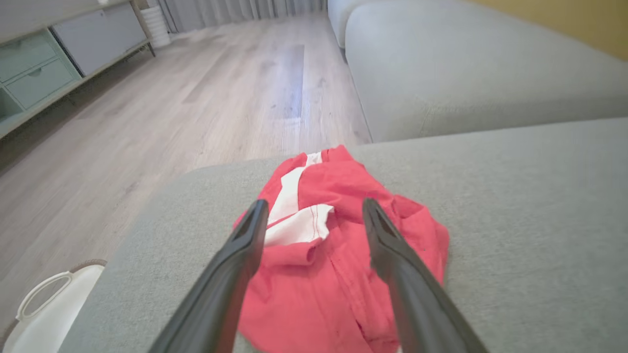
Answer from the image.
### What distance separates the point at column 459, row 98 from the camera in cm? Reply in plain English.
From the viewpoint of this photo, the point at column 459, row 98 is 45 centimetres away.

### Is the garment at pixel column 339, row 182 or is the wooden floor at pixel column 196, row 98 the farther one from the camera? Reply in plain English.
Between the garment at pixel column 339, row 182 and the wooden floor at pixel column 196, row 98, the object deeper in the scene is the wooden floor.

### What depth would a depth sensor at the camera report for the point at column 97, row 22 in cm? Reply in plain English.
The distance between the lens and the point at column 97, row 22 is 160 centimetres.

